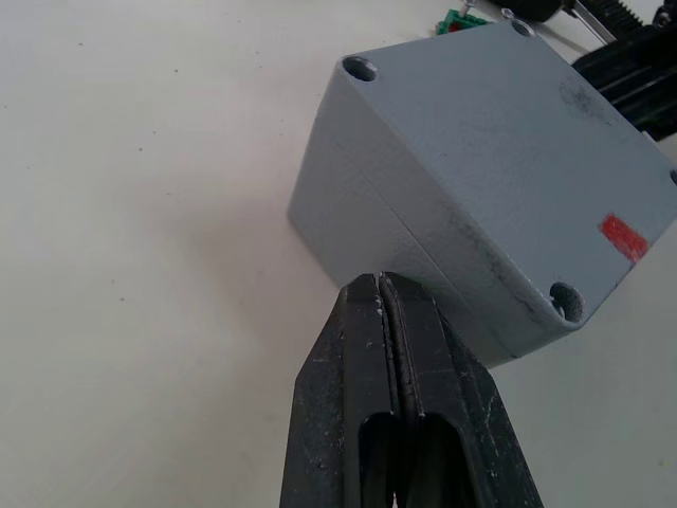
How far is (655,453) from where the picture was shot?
0.132 meters

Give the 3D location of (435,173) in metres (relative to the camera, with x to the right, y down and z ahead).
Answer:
(0.019, -0.016, 0.082)

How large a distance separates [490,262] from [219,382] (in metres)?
0.069

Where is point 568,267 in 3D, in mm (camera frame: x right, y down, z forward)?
(44, 3, 80)

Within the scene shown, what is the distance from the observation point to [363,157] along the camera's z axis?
92 millimetres

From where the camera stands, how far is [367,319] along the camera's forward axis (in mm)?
76

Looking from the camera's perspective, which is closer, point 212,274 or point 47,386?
point 47,386

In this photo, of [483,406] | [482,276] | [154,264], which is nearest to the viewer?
[483,406]

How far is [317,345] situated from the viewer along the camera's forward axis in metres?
0.072

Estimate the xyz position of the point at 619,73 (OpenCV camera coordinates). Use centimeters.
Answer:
(9.6, -6.2, 14.1)

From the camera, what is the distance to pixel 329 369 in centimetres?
6.6

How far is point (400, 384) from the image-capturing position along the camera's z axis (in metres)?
0.063

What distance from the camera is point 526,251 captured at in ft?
0.257

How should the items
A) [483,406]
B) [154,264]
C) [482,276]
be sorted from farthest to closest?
[154,264] > [482,276] > [483,406]

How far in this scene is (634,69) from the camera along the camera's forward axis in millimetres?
142

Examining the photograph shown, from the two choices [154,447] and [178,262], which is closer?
[154,447]

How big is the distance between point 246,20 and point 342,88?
112mm

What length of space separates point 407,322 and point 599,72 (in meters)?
0.125

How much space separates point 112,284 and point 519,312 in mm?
96

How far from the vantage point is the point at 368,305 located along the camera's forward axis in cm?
8.1

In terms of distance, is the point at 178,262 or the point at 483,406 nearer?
the point at 483,406

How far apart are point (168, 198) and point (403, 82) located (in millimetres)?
74
